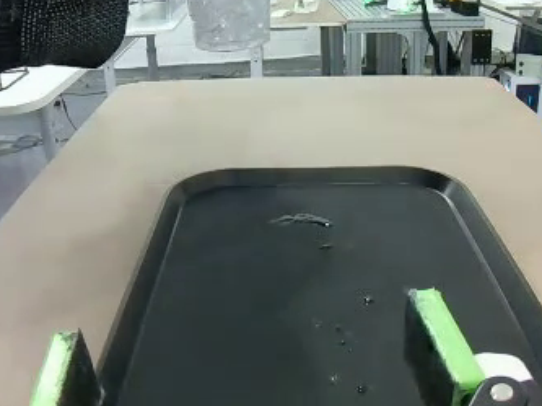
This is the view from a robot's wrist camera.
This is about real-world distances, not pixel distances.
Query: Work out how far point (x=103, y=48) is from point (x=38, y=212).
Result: ~24.9 centimetres
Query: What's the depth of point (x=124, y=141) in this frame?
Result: ~66.0 centimetres
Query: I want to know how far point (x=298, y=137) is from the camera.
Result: ~65.2 centimetres
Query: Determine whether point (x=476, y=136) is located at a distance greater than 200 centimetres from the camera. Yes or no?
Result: no
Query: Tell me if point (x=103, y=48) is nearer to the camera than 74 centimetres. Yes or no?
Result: yes
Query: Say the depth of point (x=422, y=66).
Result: ~238.1 centimetres
